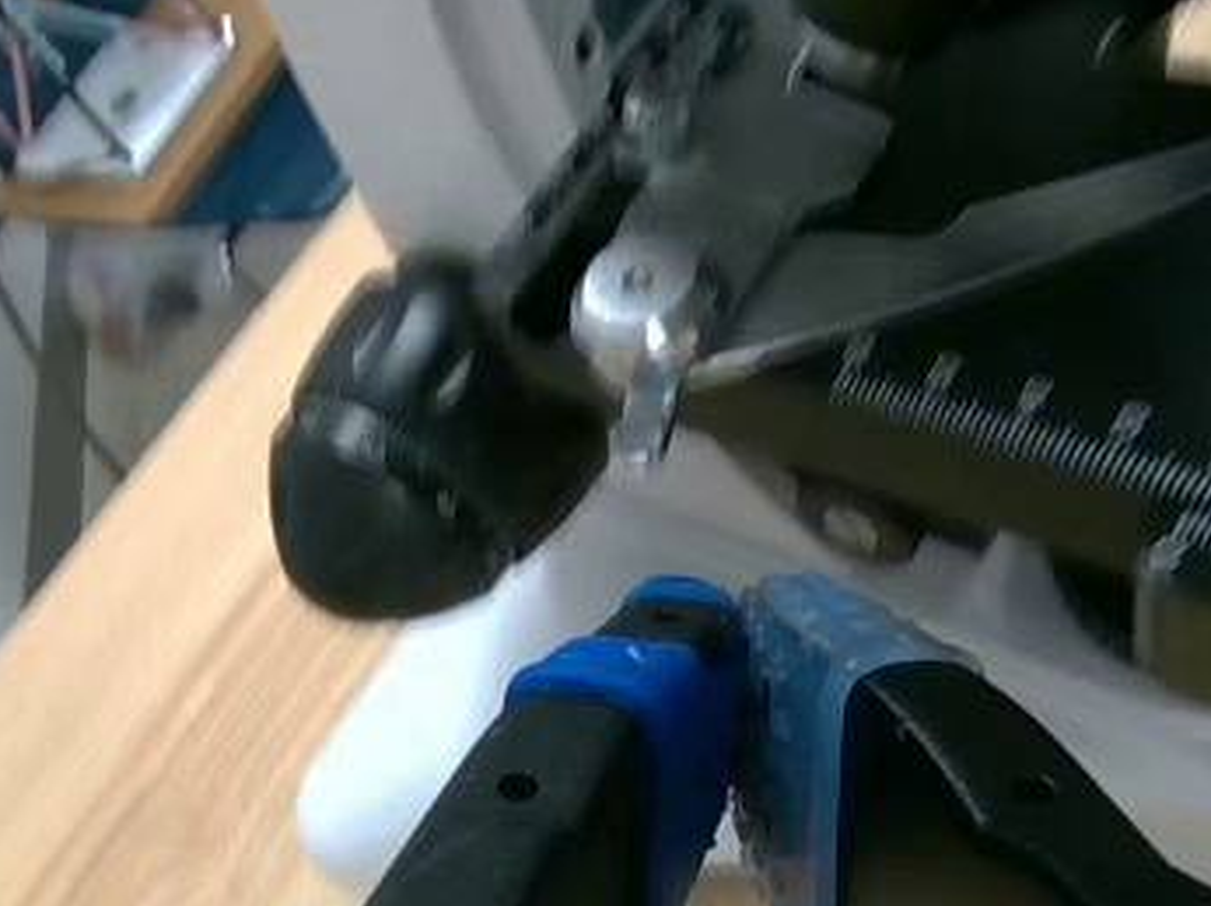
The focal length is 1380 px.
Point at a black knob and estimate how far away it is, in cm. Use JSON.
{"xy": [421, 456], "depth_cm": 22.0}
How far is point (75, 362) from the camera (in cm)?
136.5
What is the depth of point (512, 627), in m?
0.297
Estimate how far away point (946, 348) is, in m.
0.140
